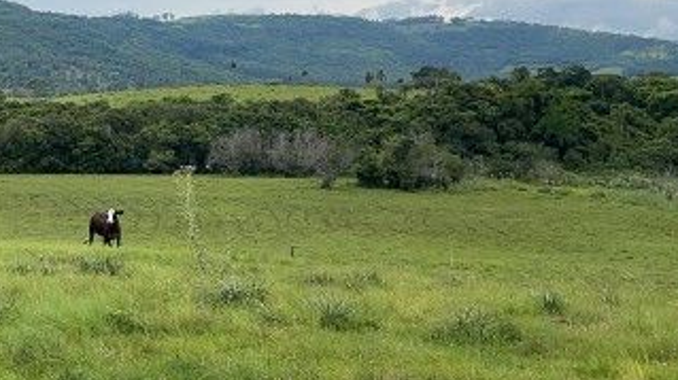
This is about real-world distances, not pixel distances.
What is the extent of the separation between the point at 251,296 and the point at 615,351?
17.4 feet

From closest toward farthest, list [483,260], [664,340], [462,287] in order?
[664,340]
[462,287]
[483,260]

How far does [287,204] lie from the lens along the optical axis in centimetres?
7403

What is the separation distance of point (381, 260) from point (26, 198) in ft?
124

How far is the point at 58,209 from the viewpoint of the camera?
66726mm

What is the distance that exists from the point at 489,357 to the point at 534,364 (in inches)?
19.2

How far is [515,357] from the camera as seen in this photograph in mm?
12524

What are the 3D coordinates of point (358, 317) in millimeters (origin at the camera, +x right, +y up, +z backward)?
(231, -1660, -14327)

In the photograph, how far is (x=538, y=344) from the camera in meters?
13.3

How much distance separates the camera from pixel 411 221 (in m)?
68.0

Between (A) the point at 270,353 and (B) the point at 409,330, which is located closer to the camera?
(A) the point at 270,353

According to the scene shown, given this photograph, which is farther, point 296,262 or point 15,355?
point 296,262

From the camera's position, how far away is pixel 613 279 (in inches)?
1403

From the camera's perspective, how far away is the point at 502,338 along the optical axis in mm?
13474

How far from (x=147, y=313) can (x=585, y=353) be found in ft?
17.4

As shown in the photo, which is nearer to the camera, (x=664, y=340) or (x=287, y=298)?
(x=664, y=340)

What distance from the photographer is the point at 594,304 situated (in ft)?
58.5

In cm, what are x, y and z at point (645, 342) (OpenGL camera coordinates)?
(360, -182, -1351)

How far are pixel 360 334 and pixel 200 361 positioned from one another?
3229mm

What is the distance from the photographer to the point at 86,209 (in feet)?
219

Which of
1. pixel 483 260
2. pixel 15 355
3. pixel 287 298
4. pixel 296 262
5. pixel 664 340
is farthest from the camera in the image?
pixel 483 260

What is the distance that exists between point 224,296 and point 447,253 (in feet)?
115

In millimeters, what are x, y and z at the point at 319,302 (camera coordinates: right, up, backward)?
(-281, -1569, -15254)
